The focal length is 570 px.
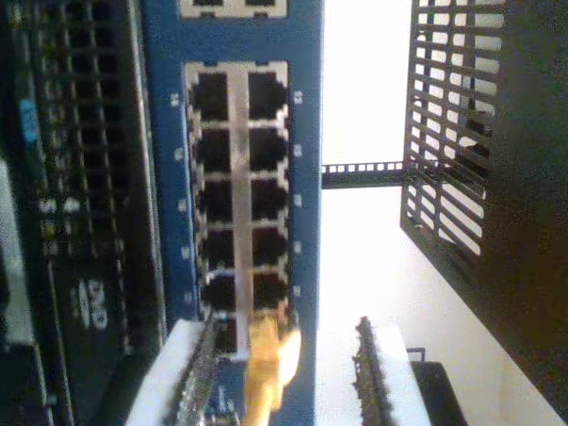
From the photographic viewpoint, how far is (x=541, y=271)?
0.344m

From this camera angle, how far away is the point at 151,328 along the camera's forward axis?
0.155 meters

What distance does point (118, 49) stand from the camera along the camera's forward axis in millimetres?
131

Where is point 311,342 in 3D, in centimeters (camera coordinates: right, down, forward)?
(0.8, 3.9, 17.5)

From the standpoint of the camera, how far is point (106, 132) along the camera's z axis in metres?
0.136

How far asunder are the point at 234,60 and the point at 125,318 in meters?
0.073

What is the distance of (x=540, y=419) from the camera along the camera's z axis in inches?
134.76

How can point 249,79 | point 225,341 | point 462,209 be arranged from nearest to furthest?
point 249,79 → point 225,341 → point 462,209

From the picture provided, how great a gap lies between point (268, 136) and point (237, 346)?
65mm

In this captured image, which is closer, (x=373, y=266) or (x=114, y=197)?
(x=114, y=197)

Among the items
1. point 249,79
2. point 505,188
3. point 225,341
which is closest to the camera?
point 249,79

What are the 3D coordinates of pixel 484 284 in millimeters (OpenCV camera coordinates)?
(148, 53, 425)

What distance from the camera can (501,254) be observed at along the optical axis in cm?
39.3

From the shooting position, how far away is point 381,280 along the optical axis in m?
3.445

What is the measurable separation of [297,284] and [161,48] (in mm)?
75

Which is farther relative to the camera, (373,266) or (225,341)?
(373,266)

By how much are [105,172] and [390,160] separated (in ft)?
2.812

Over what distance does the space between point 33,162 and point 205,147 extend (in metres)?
0.042

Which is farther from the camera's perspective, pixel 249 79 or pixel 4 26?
pixel 249 79

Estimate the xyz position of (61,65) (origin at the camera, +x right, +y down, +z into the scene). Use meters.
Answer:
(-0.050, -0.033, 0.130)

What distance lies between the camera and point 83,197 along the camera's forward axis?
0.141 meters

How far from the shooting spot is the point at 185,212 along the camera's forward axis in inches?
6.15

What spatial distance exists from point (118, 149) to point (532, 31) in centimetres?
28.9
